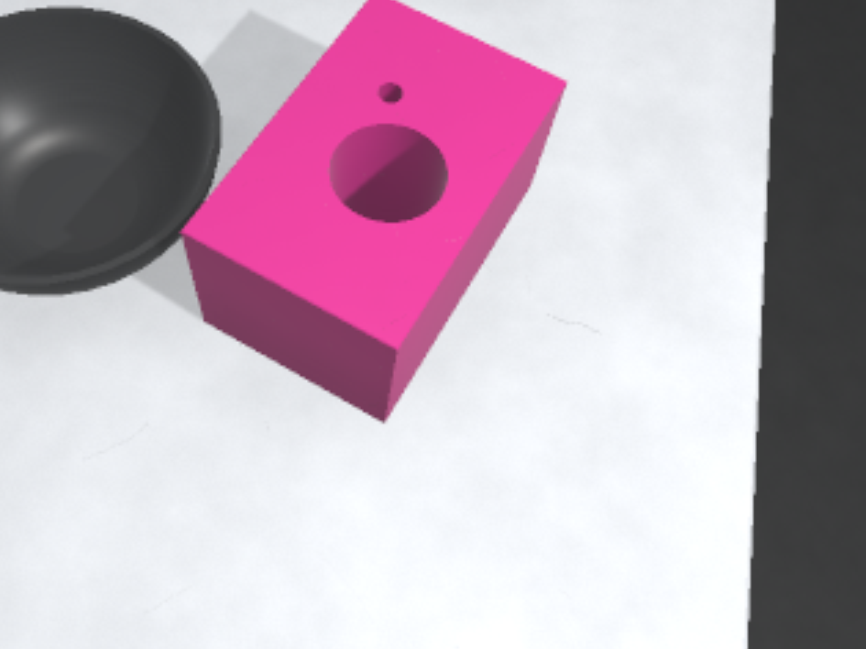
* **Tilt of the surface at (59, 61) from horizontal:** 62°
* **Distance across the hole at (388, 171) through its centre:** 0.041 meters
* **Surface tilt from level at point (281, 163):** 0°
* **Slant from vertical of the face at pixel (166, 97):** 30°
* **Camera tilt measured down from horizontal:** 63°
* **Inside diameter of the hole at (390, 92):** 0.009 meters
